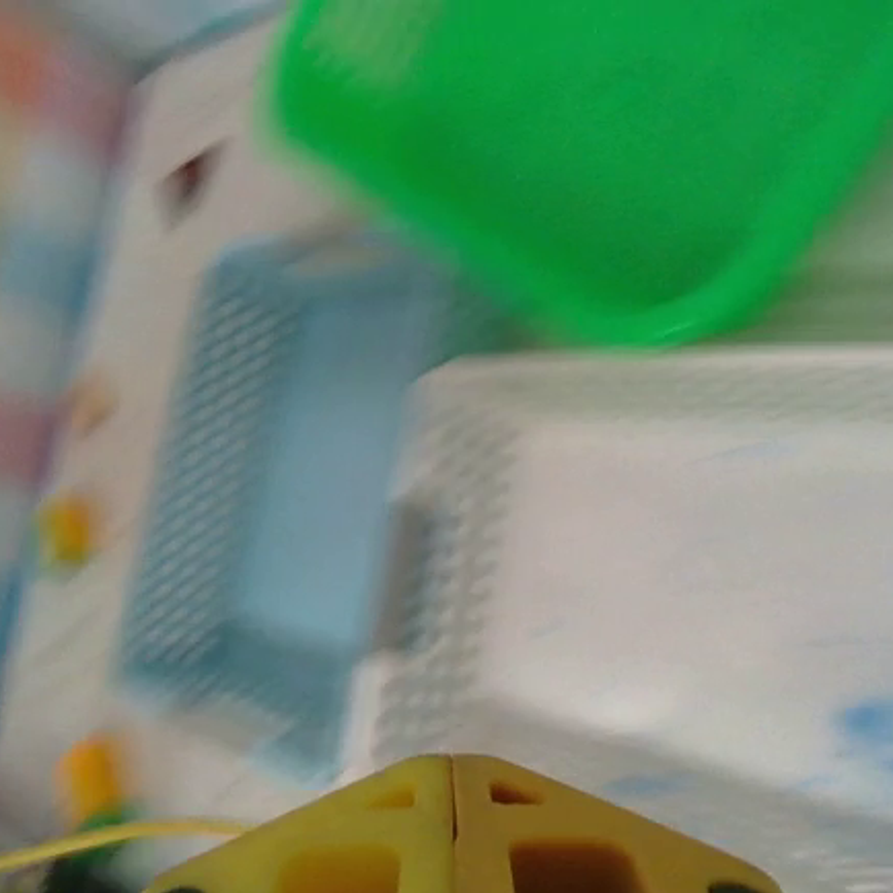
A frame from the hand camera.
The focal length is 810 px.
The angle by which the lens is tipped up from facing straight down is 40°.
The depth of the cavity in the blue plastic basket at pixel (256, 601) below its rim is 82 mm.
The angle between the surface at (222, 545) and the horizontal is 84°.
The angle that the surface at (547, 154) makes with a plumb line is 89°.
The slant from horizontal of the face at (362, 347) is 0°.
